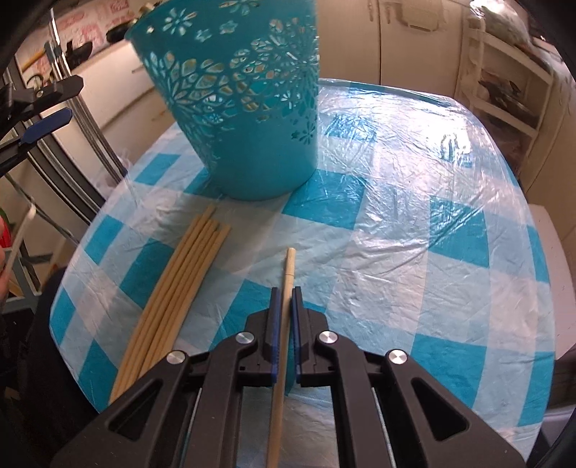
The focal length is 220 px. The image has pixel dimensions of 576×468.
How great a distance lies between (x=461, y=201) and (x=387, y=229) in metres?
0.08

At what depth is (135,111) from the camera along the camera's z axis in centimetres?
80.0

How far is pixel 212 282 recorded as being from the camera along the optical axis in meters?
0.14

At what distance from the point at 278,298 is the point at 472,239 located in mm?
148

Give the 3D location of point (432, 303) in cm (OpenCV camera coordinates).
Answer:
(8.8, 3.8, 10.9)

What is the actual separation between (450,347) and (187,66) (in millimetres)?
209

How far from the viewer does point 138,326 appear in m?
0.13

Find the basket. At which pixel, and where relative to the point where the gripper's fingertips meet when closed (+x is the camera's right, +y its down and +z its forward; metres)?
(241, 107), offset (-0.027, -0.110, -0.026)

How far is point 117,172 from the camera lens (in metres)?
0.49

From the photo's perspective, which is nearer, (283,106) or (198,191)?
(283,106)

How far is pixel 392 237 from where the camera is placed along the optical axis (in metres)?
0.14

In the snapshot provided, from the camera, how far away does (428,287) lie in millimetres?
116

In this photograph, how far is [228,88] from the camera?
3.58 inches

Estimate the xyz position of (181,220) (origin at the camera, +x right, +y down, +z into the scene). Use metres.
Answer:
(-0.094, -0.019, 0.181)

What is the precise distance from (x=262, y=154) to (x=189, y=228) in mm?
85

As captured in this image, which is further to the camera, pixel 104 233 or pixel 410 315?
pixel 104 233

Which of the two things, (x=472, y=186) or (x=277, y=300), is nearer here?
(x=277, y=300)

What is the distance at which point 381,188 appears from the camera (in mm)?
164
